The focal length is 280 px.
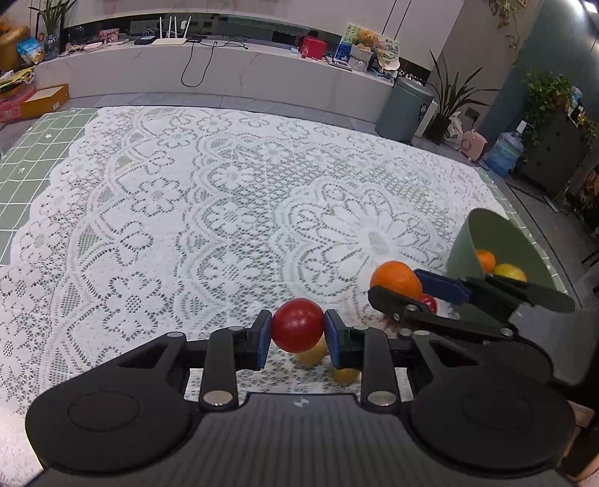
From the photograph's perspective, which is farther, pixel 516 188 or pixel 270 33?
pixel 516 188

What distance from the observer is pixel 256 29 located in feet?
4.550

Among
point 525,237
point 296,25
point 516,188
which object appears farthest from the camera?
point 516,188

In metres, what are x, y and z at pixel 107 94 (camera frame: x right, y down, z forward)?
(-1.212, -0.973, 1.231)

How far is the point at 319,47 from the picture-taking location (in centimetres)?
139.9

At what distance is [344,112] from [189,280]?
173.3 cm

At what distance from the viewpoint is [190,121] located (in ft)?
1.381

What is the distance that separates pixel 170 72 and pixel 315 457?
178.4 cm

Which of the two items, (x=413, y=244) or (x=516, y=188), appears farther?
(x=516, y=188)

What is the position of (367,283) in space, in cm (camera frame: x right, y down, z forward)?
(7.3, 3.7, 29.8)

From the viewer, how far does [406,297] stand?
0.584ft

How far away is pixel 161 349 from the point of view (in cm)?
8.6

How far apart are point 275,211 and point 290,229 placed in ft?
0.101

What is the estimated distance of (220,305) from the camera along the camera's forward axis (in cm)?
23.8

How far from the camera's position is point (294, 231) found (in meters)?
0.318

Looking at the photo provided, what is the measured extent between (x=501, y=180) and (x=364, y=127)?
4.781ft

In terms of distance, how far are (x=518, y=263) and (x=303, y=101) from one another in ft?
5.188

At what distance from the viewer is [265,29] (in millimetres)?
1392

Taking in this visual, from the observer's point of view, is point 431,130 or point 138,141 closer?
point 138,141

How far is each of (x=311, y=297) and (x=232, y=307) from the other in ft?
0.253

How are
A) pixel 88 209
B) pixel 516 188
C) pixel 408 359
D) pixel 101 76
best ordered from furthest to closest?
pixel 516 188
pixel 101 76
pixel 88 209
pixel 408 359

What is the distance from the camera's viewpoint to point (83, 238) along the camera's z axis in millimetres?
232

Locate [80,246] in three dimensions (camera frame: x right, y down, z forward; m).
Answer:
(-0.232, -0.004, 0.226)
